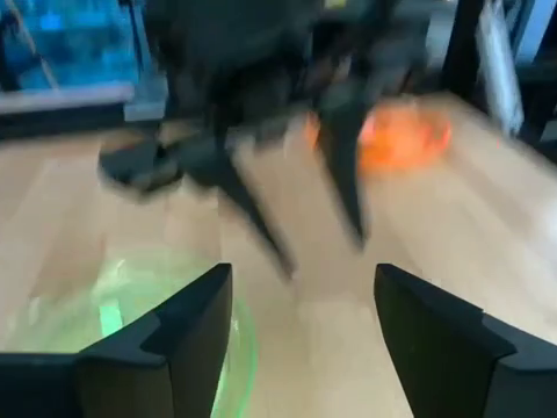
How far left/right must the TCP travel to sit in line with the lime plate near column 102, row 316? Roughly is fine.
12 centimeters left.
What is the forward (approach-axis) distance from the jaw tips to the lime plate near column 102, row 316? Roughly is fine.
12 centimeters.
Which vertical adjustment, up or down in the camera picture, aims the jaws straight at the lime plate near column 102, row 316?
Down.
